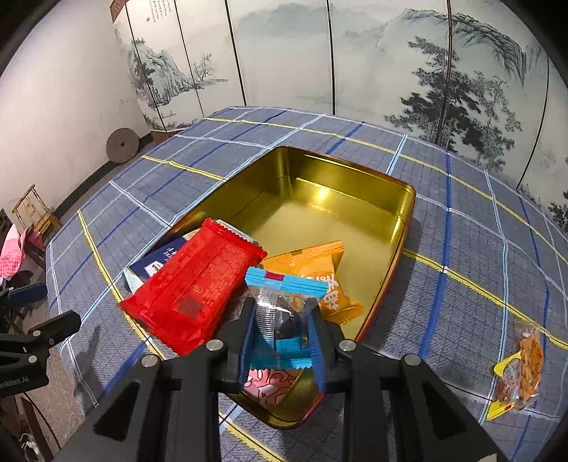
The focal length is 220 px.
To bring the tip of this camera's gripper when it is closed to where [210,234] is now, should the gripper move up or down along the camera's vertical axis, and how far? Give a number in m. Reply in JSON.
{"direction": "up", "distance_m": 0.046}

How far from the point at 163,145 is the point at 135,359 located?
0.502 meters

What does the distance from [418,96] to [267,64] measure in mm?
707

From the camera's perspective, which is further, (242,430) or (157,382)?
(242,430)

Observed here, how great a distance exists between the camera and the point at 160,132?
163.2 centimetres

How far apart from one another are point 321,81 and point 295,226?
3.016ft

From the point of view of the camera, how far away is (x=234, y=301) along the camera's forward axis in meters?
0.140

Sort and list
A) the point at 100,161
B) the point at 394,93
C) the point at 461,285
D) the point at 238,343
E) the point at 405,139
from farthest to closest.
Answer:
the point at 100,161 > the point at 394,93 > the point at 405,139 > the point at 461,285 > the point at 238,343

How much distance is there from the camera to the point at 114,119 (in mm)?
1781

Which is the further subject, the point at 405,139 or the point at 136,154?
the point at 136,154

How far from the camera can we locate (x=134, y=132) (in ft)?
6.706

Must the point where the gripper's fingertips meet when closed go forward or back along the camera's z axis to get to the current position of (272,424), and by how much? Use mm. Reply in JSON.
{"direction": "back", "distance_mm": 46}

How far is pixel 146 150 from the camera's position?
2196mm

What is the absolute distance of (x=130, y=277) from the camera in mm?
136

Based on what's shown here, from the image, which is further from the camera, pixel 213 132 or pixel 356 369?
pixel 213 132

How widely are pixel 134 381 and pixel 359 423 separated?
7.1cm

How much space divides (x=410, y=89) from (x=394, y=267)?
0.861 meters

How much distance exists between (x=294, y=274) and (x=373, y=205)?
0.475ft

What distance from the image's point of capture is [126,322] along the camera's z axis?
17.4 centimetres

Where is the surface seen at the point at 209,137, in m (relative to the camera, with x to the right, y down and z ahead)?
(-0.159, -0.246, 0.435)

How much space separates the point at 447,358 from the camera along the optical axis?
12.4cm

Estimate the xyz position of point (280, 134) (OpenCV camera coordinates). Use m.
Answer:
(0.001, -0.222, 0.396)

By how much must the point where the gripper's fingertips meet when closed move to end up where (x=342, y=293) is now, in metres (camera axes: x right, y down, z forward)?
(0.043, -0.003, 0.018)

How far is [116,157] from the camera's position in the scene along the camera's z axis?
2.007 metres

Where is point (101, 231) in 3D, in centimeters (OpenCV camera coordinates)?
(-30.2, -2.4, 27.7)

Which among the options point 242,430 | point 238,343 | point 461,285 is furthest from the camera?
point 461,285

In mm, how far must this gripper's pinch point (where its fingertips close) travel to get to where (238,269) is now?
45
